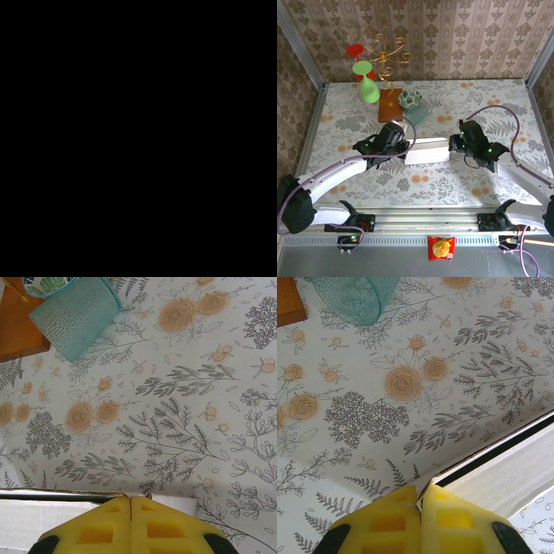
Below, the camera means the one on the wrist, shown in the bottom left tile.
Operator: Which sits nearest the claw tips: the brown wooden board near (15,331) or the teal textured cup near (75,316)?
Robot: The teal textured cup.
